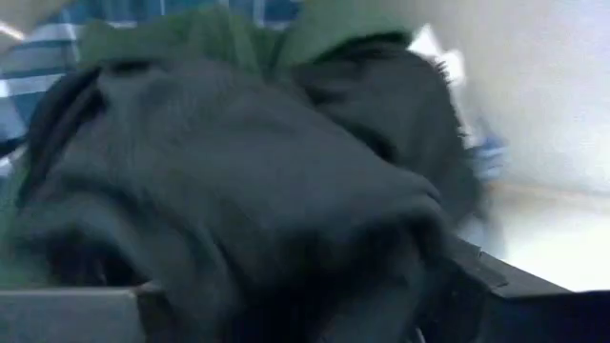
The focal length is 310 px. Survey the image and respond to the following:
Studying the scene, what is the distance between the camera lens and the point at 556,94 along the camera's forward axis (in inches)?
13.34

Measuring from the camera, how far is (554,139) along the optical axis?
1.150 feet

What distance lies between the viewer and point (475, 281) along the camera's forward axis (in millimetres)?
61

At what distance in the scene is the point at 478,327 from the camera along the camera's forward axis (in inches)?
2.38

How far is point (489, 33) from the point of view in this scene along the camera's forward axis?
12.18 inches

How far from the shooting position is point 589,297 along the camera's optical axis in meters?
0.04

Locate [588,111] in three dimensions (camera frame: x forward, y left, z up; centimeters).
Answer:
(34.9, -32.2, 7.1)

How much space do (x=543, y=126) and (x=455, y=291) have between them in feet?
1.21

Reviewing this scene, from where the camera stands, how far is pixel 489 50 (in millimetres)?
312

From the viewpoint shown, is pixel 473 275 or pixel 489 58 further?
pixel 489 58

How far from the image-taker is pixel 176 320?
0.04 metres

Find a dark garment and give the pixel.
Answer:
(249, 181)

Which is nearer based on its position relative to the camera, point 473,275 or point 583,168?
point 473,275

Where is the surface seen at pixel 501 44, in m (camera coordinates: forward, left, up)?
(0.315, -0.200, 0.134)

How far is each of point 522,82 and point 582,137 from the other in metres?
0.11

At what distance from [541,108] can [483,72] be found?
0.09 metres

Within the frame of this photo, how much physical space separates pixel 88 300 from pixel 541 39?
1.416 ft

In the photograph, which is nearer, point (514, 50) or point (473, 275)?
point (473, 275)
